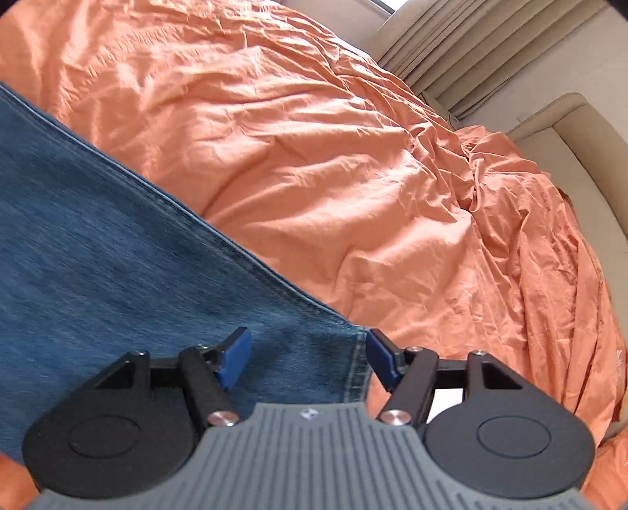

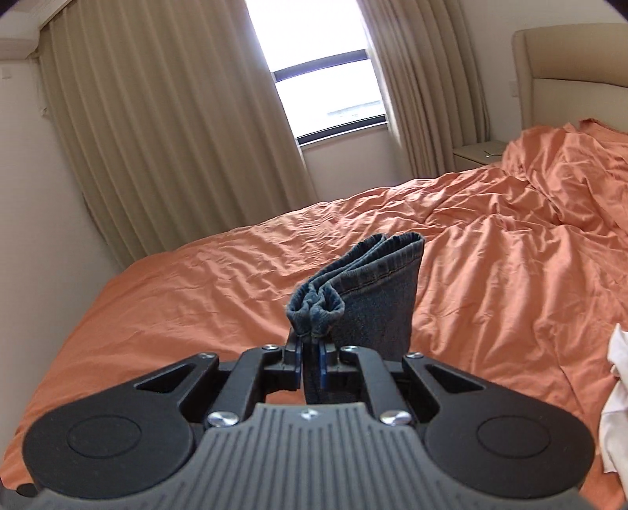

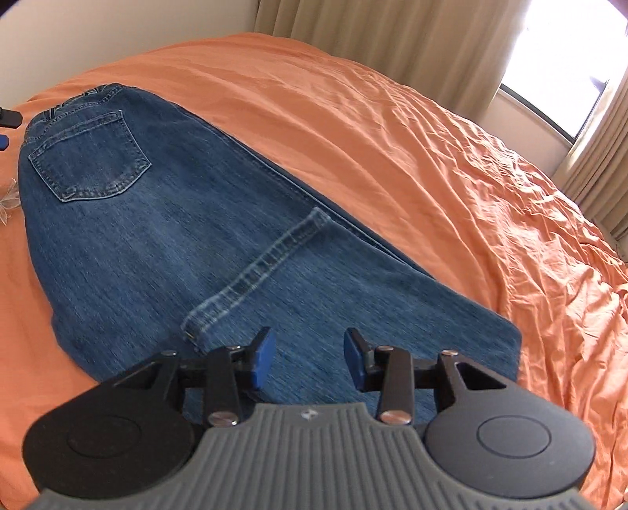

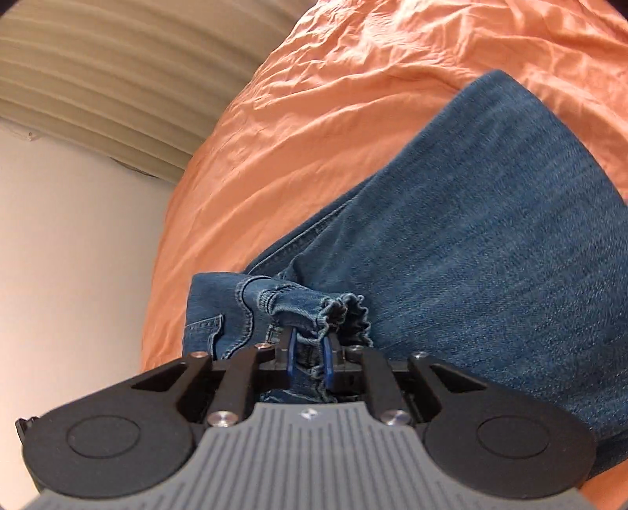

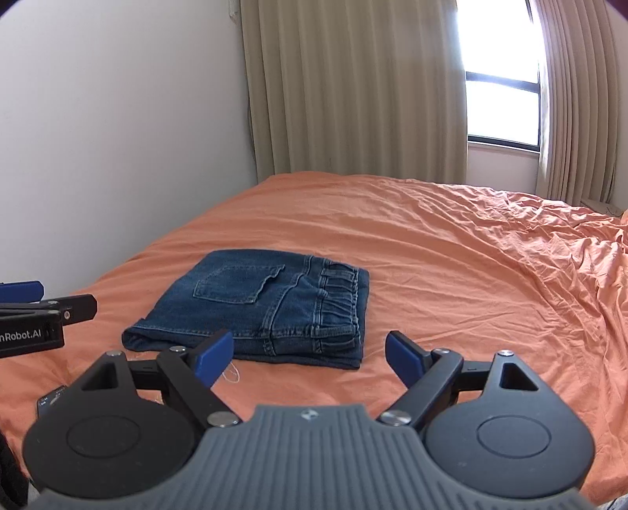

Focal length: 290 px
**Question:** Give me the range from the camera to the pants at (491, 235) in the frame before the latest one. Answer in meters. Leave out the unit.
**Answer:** 0.131

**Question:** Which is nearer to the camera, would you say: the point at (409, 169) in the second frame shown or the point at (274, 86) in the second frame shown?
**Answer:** point at (274, 86) in the second frame shown

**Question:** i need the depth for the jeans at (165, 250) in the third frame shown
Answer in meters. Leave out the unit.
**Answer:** 0.201

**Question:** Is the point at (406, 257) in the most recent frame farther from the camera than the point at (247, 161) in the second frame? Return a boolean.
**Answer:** false

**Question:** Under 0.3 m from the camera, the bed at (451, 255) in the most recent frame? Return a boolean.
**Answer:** false

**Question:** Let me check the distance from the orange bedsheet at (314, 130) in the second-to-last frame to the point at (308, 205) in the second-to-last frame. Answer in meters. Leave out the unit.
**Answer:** 0.093

